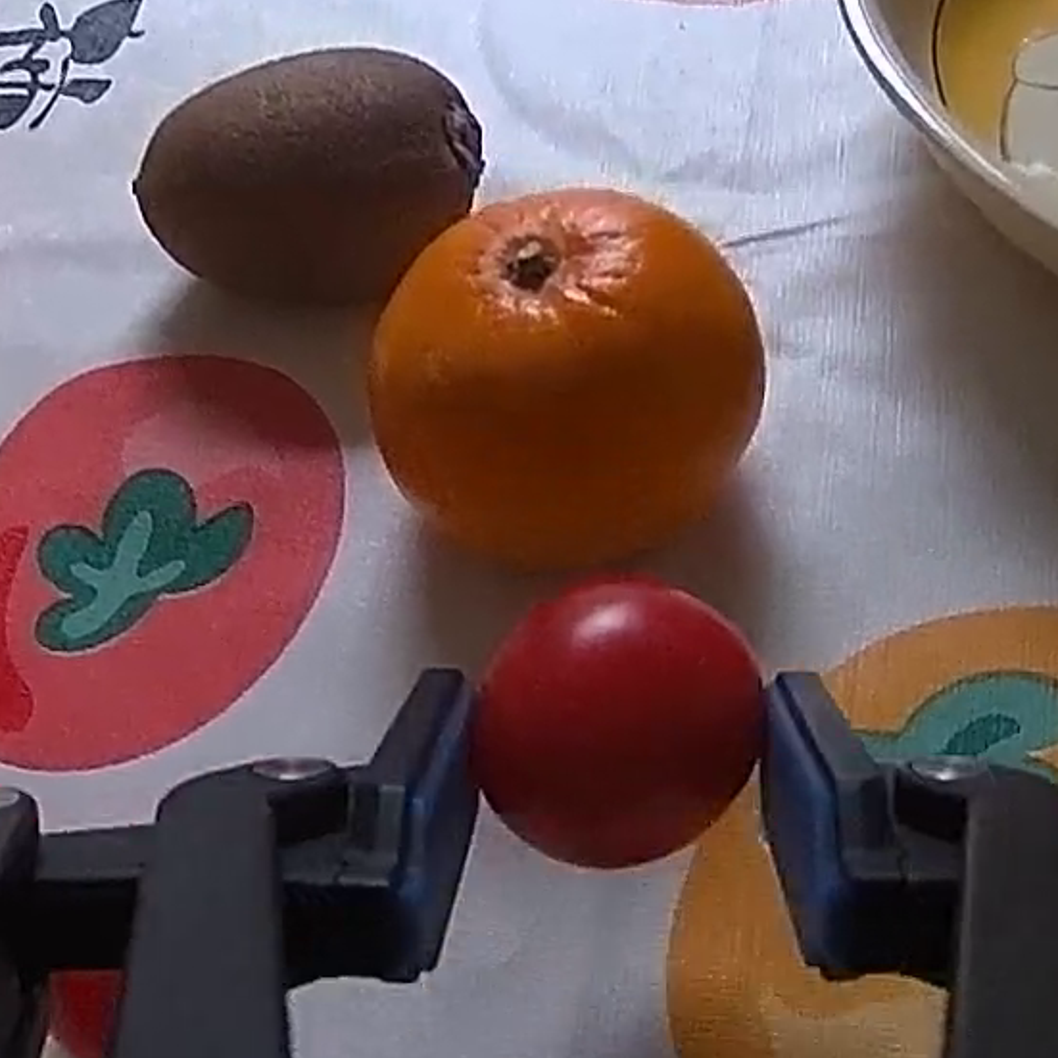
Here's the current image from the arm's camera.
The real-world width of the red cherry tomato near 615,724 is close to 2.7 centimeters.
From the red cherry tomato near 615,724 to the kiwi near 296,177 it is 14.4 centimeters.
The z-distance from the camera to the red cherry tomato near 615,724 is 13.2 centimeters.
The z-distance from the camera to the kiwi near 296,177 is 24.7 centimeters.
